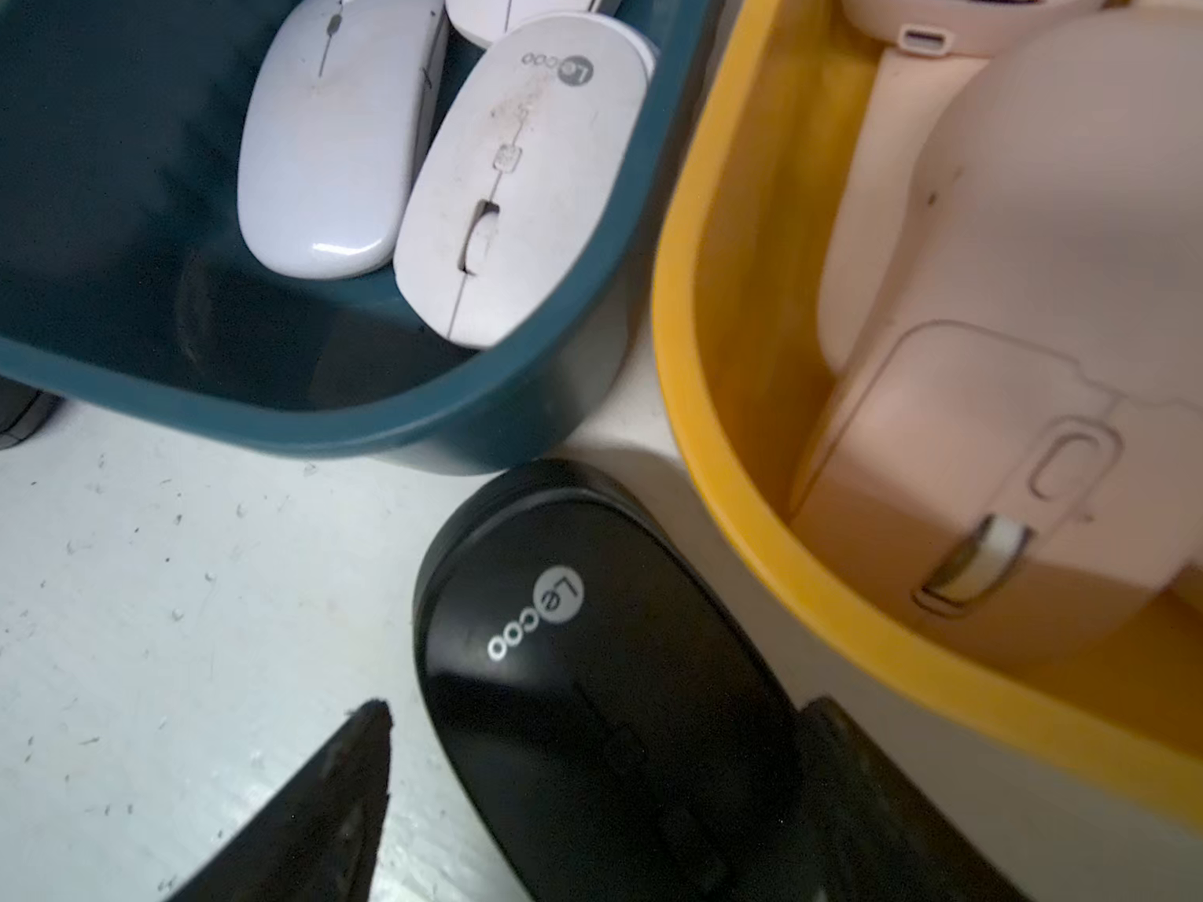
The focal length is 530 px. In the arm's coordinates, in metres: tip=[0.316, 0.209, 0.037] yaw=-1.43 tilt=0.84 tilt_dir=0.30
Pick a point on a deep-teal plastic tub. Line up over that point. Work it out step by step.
Deep-teal plastic tub: pixel (57, 256)
Going straight down, the gripper lands at: (598, 728)
Gap right in the picture: about -0.138 m
Gap up in the picture: about 0.098 m
Picture right, in the arm's axes = (cos(yaw), sin(yaw)) = (cos(-1.43), sin(-1.43)) = (0.140, -0.990)
Picture up, in the arm's axes = (-sin(yaw), cos(yaw)) = (0.990, 0.140)
Move = gap right * picture right + gap up * picture up = -0.138 * (0.140, -0.990) + 0.098 * (0.990, 0.140) = (0.078, 0.150) m
Goal = tip + move = (0.316, 0.209) + (0.078, 0.150) = (0.394, 0.359) m
Length of the move = sqrt(0.078^2 + 0.150^2) = 0.169 m
Lined up to begin with (within 0.02 m)? 0.169 >= 0.02, so no
